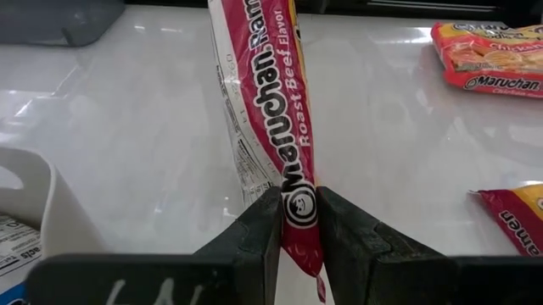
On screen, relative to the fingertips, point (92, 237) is lower.
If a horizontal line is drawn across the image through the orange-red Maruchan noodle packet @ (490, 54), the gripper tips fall below it.
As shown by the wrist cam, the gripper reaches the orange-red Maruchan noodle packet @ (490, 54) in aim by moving up.
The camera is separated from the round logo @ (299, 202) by 0.096 m.
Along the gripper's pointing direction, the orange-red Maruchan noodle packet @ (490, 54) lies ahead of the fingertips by 0.189 m.
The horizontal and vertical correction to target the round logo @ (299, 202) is 0.001 m to the left and 0.007 m up.
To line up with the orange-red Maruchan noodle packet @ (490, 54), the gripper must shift right.
